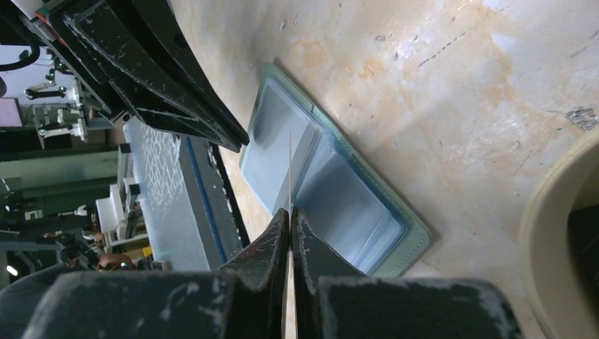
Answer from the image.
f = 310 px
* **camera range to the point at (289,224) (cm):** 12
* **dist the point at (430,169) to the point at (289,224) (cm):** 7
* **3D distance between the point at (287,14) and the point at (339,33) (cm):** 5
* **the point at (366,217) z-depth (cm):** 16
